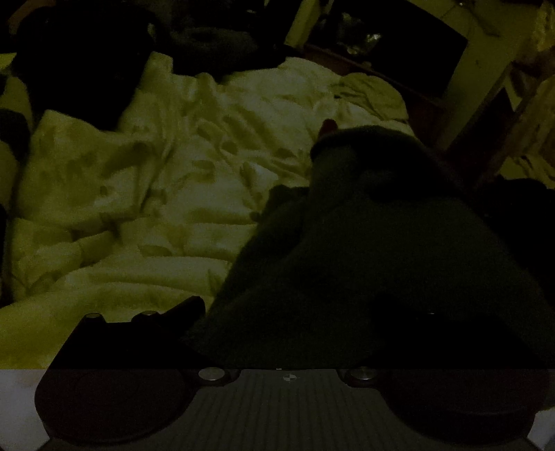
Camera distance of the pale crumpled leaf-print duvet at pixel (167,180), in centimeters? 26.7 centimeters
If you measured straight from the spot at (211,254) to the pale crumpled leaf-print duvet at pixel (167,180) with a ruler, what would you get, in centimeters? 12.7 centimeters
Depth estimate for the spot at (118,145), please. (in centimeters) 22.3 centimeters
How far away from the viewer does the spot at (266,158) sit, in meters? 0.350 meters
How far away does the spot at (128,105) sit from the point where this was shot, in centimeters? 25.0 centimeters
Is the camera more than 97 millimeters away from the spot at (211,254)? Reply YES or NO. YES
